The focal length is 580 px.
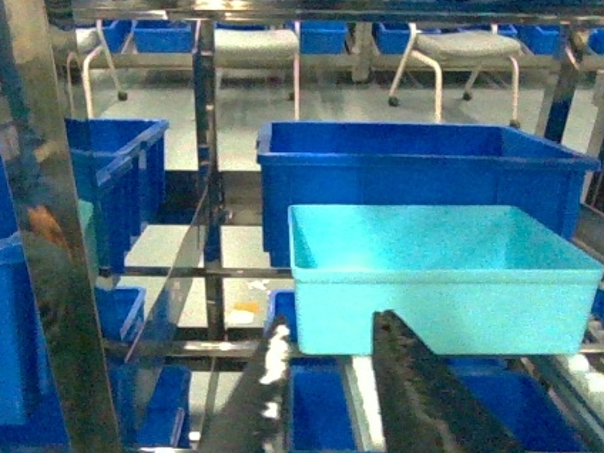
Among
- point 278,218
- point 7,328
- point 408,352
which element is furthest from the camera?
point 278,218

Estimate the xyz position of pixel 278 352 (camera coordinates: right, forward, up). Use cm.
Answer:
(-0.4, 10.5, -2.3)

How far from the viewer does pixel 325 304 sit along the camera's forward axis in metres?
0.597

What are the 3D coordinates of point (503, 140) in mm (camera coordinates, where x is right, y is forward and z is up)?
(382, 1111, 166)

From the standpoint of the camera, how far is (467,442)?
0.071 metres

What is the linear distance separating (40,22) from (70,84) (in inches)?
1.58

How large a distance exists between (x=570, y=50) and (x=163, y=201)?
0.797 m

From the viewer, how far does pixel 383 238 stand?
812mm

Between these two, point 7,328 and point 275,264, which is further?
point 275,264

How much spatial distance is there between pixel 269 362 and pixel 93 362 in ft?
1.008

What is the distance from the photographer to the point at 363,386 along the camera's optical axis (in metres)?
0.583

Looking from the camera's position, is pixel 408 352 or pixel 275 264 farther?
pixel 275 264

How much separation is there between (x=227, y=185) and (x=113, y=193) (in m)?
0.431

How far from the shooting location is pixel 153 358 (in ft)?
1.932

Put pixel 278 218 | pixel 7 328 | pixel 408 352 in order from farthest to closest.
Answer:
pixel 278 218
pixel 7 328
pixel 408 352

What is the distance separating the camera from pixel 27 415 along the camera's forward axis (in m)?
0.478

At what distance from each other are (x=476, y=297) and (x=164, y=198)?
70.3 cm

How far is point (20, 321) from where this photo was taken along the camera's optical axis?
0.448 meters

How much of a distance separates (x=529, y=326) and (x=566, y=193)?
1.011 feet

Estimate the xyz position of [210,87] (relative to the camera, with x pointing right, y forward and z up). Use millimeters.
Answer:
(-167, 1028, 251)

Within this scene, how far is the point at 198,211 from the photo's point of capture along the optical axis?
931 mm

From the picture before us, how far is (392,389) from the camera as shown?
0.090 metres
